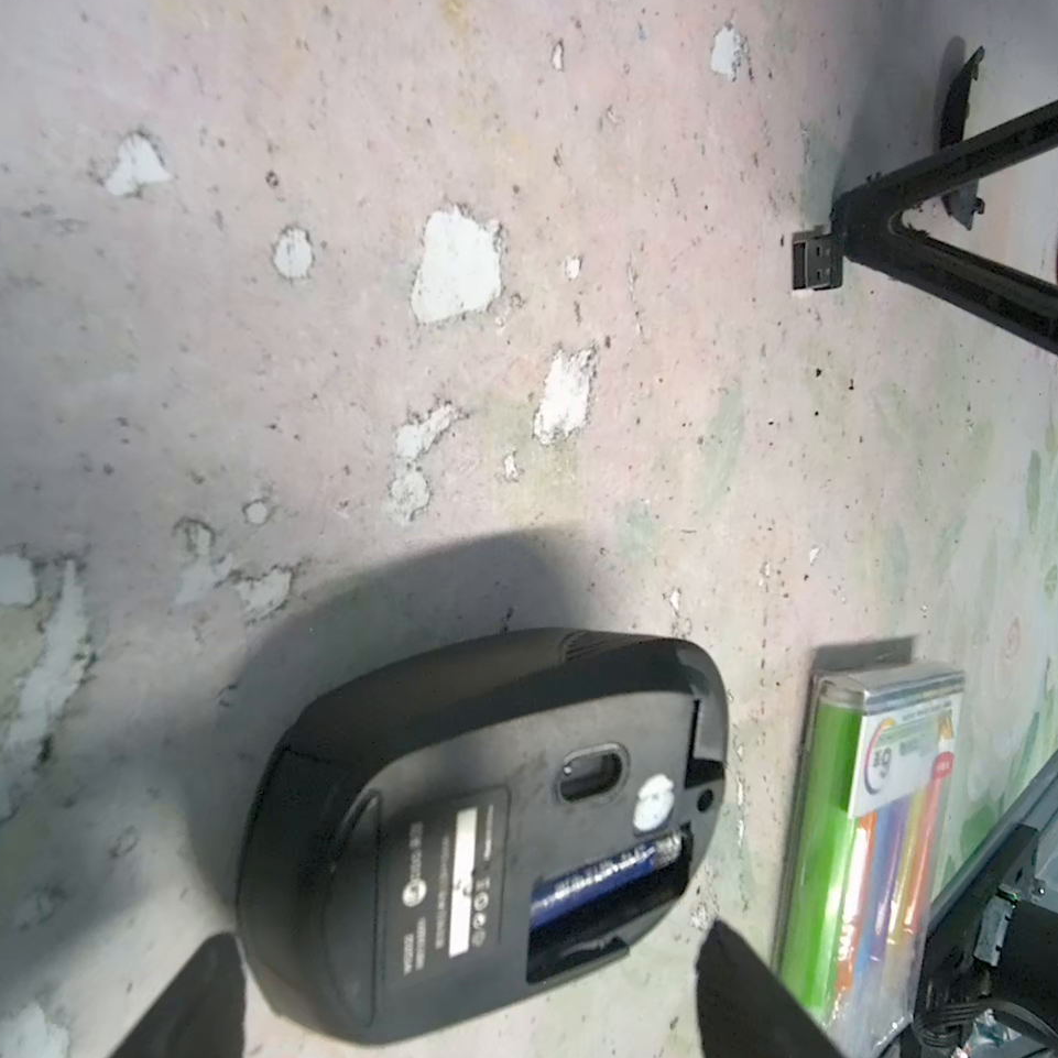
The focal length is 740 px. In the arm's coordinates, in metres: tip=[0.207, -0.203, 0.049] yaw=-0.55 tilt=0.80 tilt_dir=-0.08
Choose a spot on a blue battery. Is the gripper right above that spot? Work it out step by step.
Blue battery: pixel (555, 897)
Spot straight below the gripper: (404, 893)
Error right in the image ≈ 0.028 m
Error up in the image ≈ -0.012 m
Image right, in the arm's axes = (cos(yaw), sin(yaw)) = (cos(-0.55), sin(-0.55)) = (0.853, -0.523)
Image up, in the arm's axes = (-sin(yaw), cos(yaw)) = (0.523, 0.853)
Move = error right × image right + error up × image up = 0.028 × (0.853, -0.523) + (-0.012) × (0.523, 0.853) = (0.018, -0.025) m
Goal = tip + move = (0.207, -0.203) + (0.018, -0.025) = (0.225, -0.228) m
Length of the move = √(0.018² + (-0.025)²) = 0.031 m
Lined up (within 0.02 m)? 0.031 ≥ 0.02, so no
